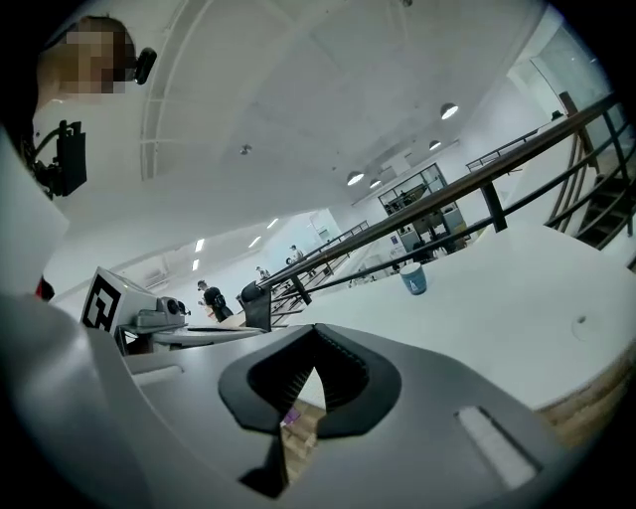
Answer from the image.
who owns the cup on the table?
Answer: can't tell from the photo
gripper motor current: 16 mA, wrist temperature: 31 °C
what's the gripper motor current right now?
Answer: 16 mA
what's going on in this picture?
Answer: a fisheye view past a gripper with black fingers shows a white table by a dark railing in a bright indoor space, with a few people around.
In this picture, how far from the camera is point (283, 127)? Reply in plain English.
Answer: The camera is 2.50 m from point (283, 127).
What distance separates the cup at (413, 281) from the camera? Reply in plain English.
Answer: Its depth is about 0.46 m.
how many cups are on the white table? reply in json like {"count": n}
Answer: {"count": 1}
